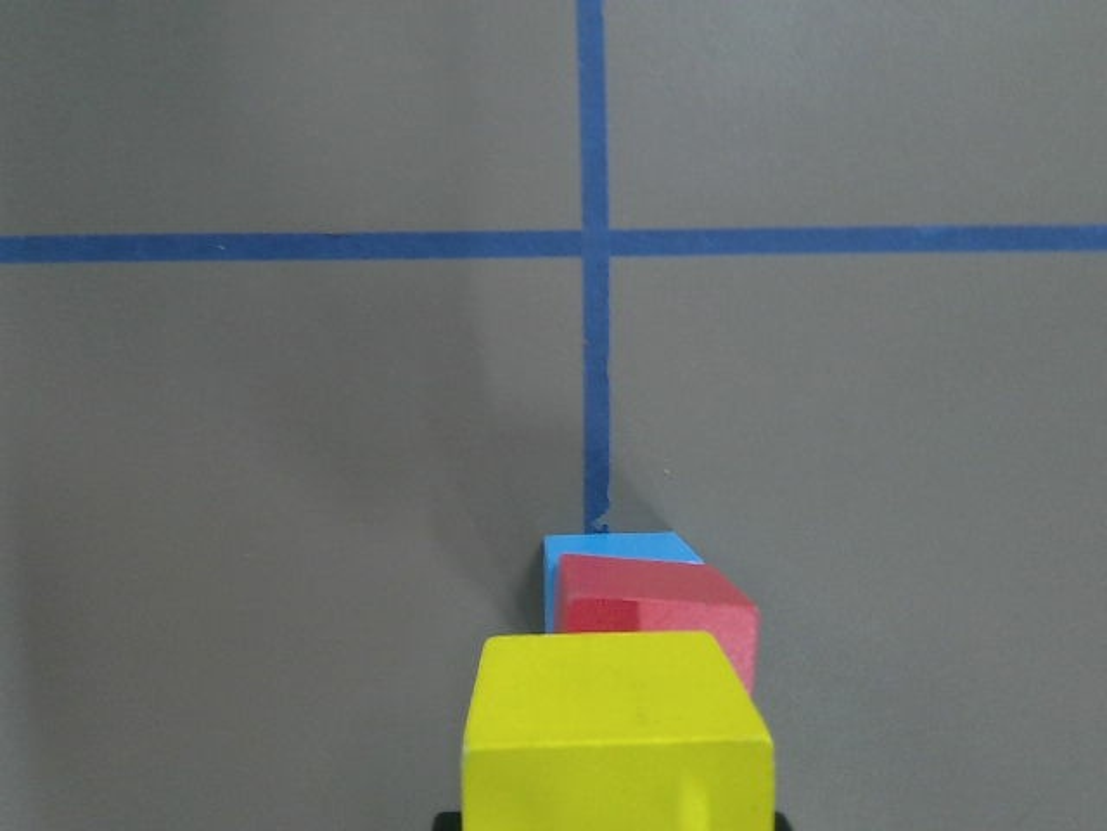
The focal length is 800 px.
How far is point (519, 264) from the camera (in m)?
0.284
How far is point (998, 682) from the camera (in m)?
0.293
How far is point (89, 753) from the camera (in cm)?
29.3
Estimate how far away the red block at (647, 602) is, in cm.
20.6
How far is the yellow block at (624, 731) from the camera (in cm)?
13.6
